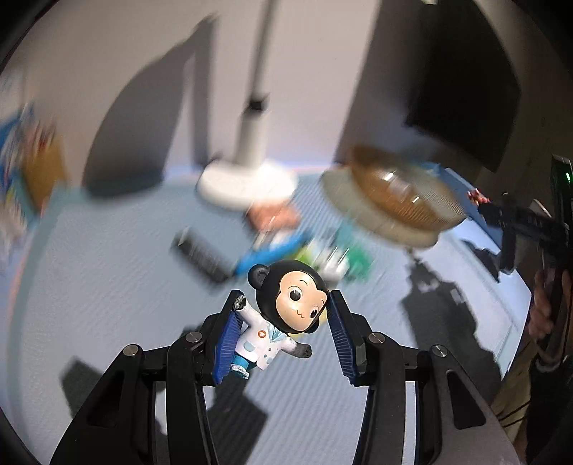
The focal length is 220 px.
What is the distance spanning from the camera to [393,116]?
0.463 meters

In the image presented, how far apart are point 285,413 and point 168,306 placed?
14.5 cm

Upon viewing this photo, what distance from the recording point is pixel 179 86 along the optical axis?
0.272 metres

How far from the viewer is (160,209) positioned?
28.1 cm

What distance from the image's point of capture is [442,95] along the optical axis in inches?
12.92

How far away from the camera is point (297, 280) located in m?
0.107

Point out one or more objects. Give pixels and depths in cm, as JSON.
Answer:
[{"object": "black bar", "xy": [201, 256], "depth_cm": 22.9}, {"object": "orange box", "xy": [276, 216], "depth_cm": 28.4}, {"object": "blue mat", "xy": [107, 286], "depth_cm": 17.8}, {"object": "blue lighter", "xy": [272, 252], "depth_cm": 21.8}, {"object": "monkey figurine", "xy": [283, 315], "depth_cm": 9.9}]

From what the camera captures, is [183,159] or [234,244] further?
[183,159]

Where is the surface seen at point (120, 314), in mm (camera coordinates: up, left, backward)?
(-75, 161, -163)

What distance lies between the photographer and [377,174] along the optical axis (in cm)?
46.8

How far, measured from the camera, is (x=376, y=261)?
0.933 ft

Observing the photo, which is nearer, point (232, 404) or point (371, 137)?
point (232, 404)

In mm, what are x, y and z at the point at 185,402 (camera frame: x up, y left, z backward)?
(-46, 28, -44)

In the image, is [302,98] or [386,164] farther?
[386,164]

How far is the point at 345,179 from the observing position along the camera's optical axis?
0.444 metres

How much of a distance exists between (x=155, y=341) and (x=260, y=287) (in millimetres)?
132

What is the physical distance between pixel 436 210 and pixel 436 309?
0.276 m

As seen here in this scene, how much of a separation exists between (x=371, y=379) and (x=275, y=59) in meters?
0.436
